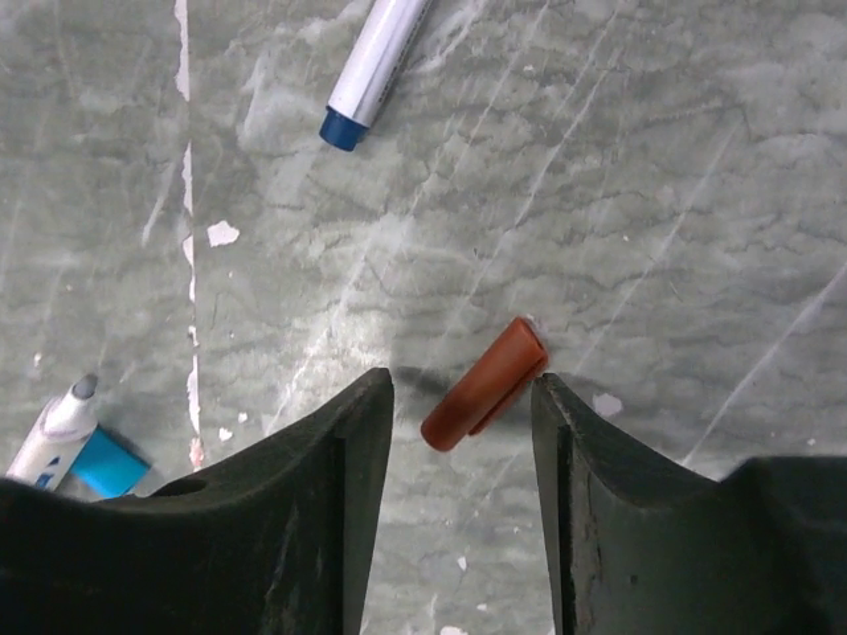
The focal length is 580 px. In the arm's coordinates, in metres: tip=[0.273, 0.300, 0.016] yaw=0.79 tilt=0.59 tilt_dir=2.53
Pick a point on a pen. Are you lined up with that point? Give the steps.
Pen: pixel (363, 86)
Spot straight below the gripper: (462, 386)
Gap right in the picture: about -0.020 m
Gap up in the picture: about 0.073 m
Picture right, in the arm's axes = (cos(yaw), sin(yaw)) = (cos(0.79), sin(0.79)) = (0.704, 0.710)
Picture up, in the arm's axes = (-sin(yaw), cos(yaw)) = (-0.710, 0.704)
Move = gap right * picture right + gap up * picture up = -0.020 * (0.704, 0.710) + 0.073 * (-0.710, 0.704) = (-0.066, 0.037) m
Goal = tip + move = (0.273, 0.300) + (-0.066, 0.037) = (0.207, 0.337) m
Distance to move = sqrt((-0.066)^2 + 0.037^2) = 0.076 m
Lined up (within 0.02 m)? 0.076 >= 0.02, so no
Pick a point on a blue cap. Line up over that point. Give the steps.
Blue cap: pixel (109, 468)
Spot straight below the gripper: (462, 386)
Gap right in the picture: about -0.105 m
Gap up in the picture: about -0.031 m
Picture right, in the arm's axes = (cos(yaw), sin(yaw)) = (cos(0.79), sin(0.79)) = (0.704, 0.710)
Picture up, in the arm's axes = (-sin(yaw), cos(yaw)) = (-0.710, 0.704)
Move = gap right * picture right + gap up * picture up = -0.105 * (0.704, 0.710) + (-0.031) * (-0.710, 0.704) = (-0.052, -0.096) m
Goal = tip + move = (0.273, 0.300) + (-0.052, -0.096) = (0.221, 0.204) m
Distance to move = sqrt((-0.052)^2 + (-0.096)^2) = 0.109 m
Lined up before the move (within 0.02 m)? 0.109 >= 0.02, so no
